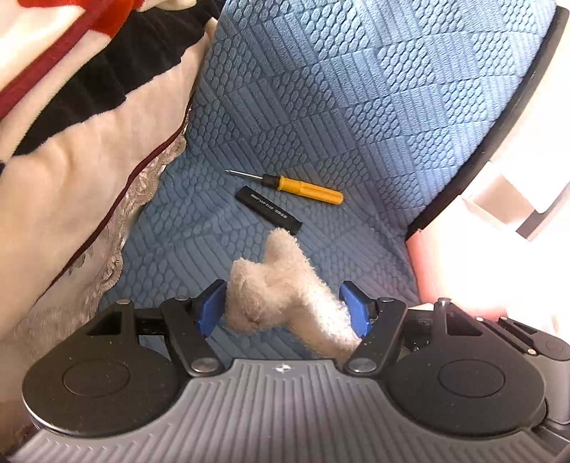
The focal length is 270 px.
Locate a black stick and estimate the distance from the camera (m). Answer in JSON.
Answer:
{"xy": [268, 209], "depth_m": 0.306}

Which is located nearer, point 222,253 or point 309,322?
point 309,322

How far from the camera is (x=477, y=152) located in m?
0.280

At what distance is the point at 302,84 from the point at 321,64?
0.102 feet

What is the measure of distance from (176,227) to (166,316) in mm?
181

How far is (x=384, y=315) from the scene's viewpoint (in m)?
0.089

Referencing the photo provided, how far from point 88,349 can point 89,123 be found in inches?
5.03

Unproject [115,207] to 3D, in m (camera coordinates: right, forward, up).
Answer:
(-0.128, 0.173, 0.012)

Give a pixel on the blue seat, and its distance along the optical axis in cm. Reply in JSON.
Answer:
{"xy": [356, 107], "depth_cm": 27.9}

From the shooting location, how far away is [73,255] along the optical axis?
0.389 ft

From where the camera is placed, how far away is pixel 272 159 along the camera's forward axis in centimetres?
33.6

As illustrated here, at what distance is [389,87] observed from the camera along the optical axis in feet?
0.839

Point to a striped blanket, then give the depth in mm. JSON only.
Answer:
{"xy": [71, 107], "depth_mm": 103}

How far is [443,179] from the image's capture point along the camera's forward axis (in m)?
0.319

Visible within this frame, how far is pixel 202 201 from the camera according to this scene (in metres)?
0.283

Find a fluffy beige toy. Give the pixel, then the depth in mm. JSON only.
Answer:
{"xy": [281, 285], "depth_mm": 138}

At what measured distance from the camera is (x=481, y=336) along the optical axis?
0.061 metres

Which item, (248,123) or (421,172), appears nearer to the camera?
(248,123)

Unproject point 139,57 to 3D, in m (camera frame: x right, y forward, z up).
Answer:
(-0.112, 0.155, 0.129)

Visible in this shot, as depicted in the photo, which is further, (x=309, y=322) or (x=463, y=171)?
(x=463, y=171)

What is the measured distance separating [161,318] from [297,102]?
26.7cm

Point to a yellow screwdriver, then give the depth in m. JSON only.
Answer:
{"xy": [302, 188], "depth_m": 0.342}
